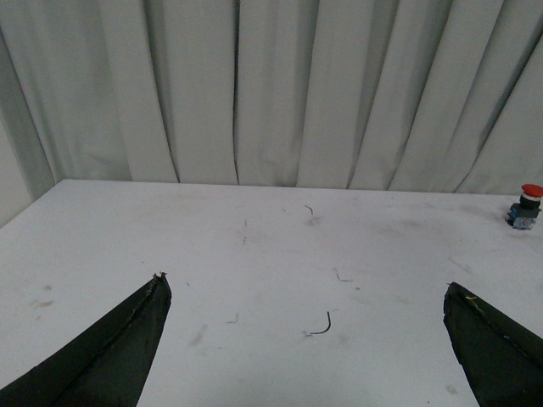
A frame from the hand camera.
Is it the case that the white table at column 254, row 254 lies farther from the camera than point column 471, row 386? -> yes
